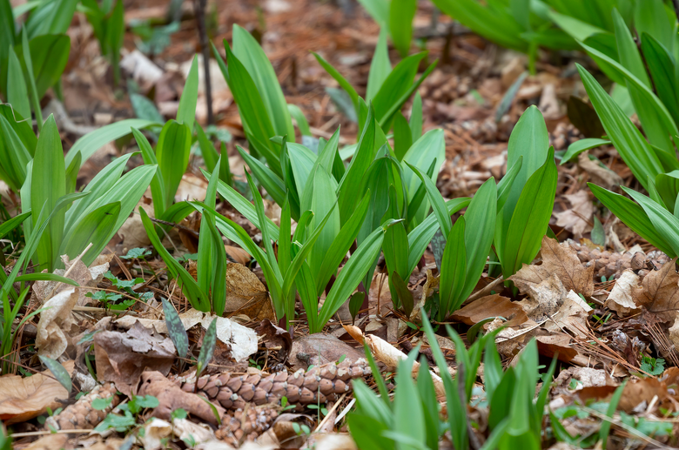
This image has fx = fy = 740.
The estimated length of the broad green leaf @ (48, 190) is 126 mm.
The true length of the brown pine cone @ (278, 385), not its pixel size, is 142 mm.
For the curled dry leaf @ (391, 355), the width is 16 mm.
